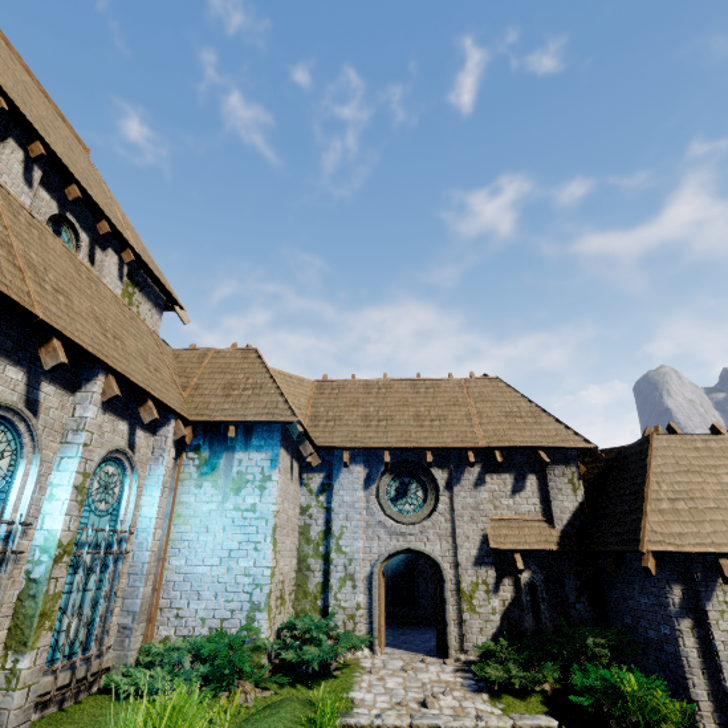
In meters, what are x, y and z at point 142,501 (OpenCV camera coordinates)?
(-5.29, 3.30, 9.71)

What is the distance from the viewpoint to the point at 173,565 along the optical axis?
10.2 metres

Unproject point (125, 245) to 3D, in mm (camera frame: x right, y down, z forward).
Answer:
(-7915, -3869, 13776)

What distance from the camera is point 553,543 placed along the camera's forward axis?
12.5m

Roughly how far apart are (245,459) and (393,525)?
512 cm

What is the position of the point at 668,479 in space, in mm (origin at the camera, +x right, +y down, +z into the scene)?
(7821, 3006, 11260)

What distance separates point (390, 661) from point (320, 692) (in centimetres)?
355

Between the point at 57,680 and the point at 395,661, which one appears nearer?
the point at 57,680

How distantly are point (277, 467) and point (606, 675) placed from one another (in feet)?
28.1

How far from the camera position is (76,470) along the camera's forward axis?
23.2ft

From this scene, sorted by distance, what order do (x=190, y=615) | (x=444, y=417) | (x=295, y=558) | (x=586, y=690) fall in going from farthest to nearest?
(x=444, y=417) → (x=295, y=558) → (x=190, y=615) → (x=586, y=690)

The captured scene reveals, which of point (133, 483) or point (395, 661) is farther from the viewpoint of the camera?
point (395, 661)

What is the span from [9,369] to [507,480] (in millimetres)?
12988

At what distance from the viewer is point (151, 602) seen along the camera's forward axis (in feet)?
31.8

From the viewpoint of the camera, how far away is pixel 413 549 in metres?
12.8

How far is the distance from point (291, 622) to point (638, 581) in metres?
8.71

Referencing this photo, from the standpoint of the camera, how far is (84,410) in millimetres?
7510

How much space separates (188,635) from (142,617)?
4.29 feet

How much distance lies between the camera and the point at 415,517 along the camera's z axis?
13.3m

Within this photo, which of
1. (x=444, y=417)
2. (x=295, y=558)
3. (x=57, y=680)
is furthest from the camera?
(x=444, y=417)

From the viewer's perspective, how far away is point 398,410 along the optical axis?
15298 mm

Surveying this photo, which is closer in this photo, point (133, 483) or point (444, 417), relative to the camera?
point (133, 483)

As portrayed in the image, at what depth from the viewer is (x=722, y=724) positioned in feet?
28.4
